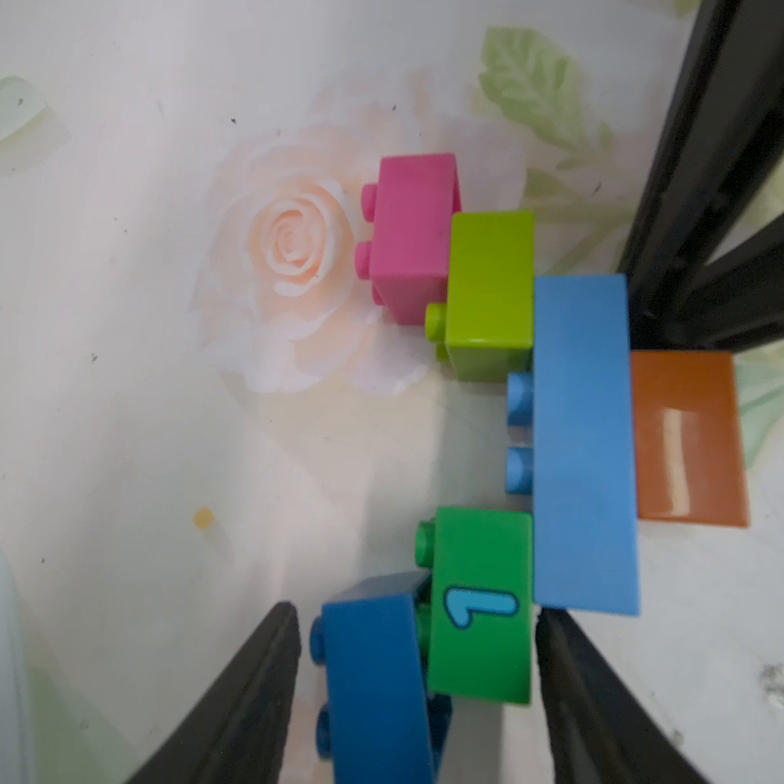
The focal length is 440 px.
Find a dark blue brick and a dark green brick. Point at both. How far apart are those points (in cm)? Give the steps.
Dark blue brick: at (374, 679), depth ≈ 8.8 cm
Dark green brick: at (480, 604), depth ≈ 8.6 cm
Difference across the image ≈ 2.6 cm
Depth difference = 8.8 − 8.6 = 0.2 cm
Distance = √(difference across the image² + depth difference²) = √(2.6² + 0.2²) = 2.6 cm
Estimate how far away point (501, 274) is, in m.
0.102
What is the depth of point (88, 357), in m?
0.155
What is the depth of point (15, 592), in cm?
13.9
